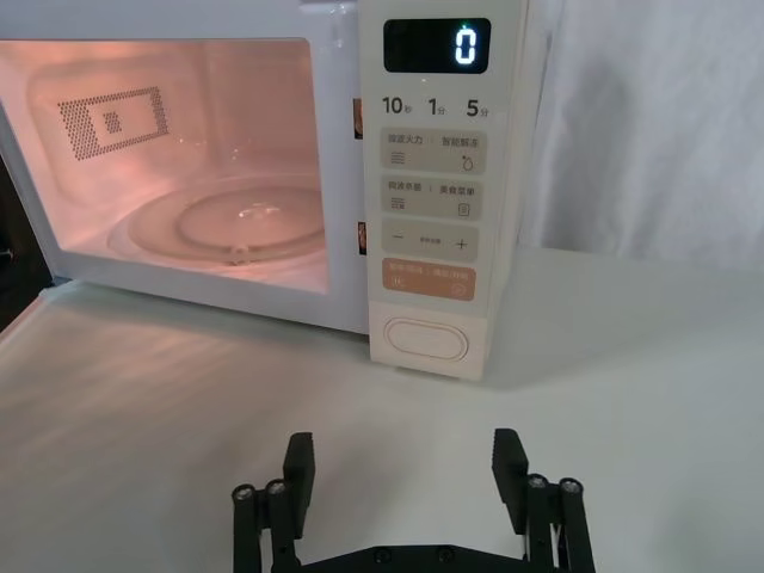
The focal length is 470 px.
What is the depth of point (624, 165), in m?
0.535
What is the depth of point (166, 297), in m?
0.439
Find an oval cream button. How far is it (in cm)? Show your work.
Position in the image: (424, 339)
Opposite edges: (385, 331), (467, 347)
Size in the image = sqrt((467 - 385)^2 + (347 - 331)^2) = 84 px
Physical size: about 5.6 cm
Depth = focal length * physical size / size in the image = 470 * 5.6 / 84 = 31.3 cm
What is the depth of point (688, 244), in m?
0.549
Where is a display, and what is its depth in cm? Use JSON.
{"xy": [454, 44], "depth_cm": 22.3}
